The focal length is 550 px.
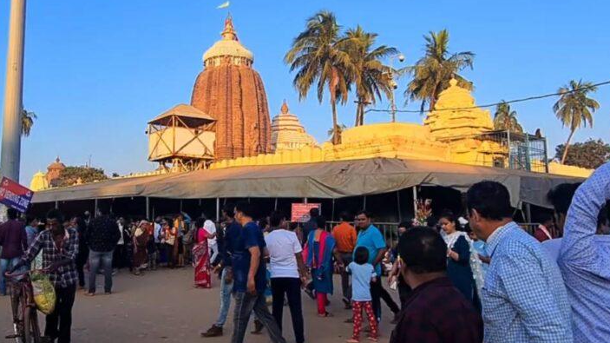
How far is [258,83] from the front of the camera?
165ft

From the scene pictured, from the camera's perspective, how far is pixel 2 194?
31.7ft

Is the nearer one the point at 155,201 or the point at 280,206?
the point at 280,206

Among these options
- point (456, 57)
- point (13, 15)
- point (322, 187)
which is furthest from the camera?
point (456, 57)

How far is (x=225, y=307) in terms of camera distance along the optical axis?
753 cm

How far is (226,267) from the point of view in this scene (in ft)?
24.4

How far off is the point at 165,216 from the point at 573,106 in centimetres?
4133

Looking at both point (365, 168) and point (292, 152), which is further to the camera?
point (292, 152)

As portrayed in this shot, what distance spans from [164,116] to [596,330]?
27938 millimetres

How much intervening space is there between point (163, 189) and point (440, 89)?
22.7 metres

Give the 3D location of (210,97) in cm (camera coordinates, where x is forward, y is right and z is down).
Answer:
(4814, -845, -658)

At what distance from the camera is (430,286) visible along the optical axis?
7.86 feet

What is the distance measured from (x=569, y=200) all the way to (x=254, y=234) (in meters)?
3.62

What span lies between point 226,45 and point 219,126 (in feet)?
31.1

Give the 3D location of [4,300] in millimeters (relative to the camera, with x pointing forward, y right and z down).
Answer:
(10395, -5782, 2471)

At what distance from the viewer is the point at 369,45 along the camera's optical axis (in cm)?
2941

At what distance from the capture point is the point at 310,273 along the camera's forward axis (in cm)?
1007

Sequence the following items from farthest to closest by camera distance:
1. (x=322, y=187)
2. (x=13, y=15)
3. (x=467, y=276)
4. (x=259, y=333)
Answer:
(x=322, y=187) → (x=13, y=15) → (x=259, y=333) → (x=467, y=276)

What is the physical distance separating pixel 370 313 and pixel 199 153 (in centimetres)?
2331

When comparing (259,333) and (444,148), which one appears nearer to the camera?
(259,333)

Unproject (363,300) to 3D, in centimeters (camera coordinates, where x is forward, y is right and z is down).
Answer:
(730, 75, 168)

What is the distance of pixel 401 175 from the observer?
13522 millimetres

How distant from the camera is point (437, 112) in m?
25.7
